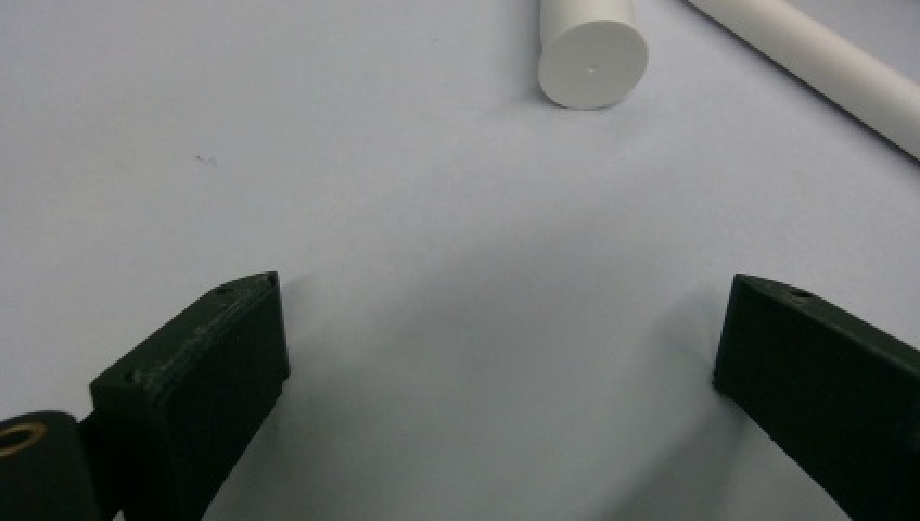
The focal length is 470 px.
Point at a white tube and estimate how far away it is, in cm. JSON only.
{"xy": [864, 85], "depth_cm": 11.9}
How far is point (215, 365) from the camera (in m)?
0.065
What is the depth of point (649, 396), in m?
0.094
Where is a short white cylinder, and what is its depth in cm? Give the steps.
Pixel: (595, 48)
Opposite edges: (543, 54), (647, 54)
Size in the image = 647 - 543 = 104 px
Physical size: about 2.5 cm
Distance = focal length * physical size / size in the image = 470 * 2.5 / 104 = 11.3 cm
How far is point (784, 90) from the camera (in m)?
0.132
